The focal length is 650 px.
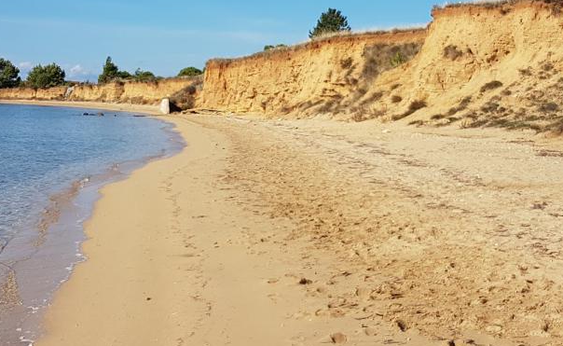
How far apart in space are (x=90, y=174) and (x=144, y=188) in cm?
416

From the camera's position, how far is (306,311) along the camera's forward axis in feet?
20.1

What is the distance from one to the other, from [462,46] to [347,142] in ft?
43.5

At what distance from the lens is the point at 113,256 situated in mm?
8859

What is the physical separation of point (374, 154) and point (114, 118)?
4480 centimetres

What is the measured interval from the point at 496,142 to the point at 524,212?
35.6 feet

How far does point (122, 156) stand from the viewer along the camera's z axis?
24159 mm

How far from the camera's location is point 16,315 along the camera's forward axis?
21.6 ft

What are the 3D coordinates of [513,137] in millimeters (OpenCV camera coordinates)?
(7369, -1161, 20885)

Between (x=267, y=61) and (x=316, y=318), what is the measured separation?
171 ft

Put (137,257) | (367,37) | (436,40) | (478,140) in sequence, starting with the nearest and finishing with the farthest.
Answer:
(137,257)
(478,140)
(436,40)
(367,37)

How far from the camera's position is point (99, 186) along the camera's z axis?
619 inches

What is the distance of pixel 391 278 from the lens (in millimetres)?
7017

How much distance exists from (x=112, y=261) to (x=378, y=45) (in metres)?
37.7

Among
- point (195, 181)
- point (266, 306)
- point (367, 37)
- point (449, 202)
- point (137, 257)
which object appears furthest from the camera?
point (367, 37)

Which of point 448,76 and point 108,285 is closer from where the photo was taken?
point 108,285

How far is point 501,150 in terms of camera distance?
57.3ft

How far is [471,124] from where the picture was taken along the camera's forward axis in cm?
2565

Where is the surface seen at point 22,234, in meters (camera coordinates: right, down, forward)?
(-4.14, 0.97, 10.50)

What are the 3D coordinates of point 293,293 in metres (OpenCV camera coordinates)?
(0.11, 1.19, 6.70)

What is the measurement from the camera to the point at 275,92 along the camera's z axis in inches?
2108

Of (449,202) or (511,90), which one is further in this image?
(511,90)

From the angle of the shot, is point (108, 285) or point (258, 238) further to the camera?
point (258, 238)
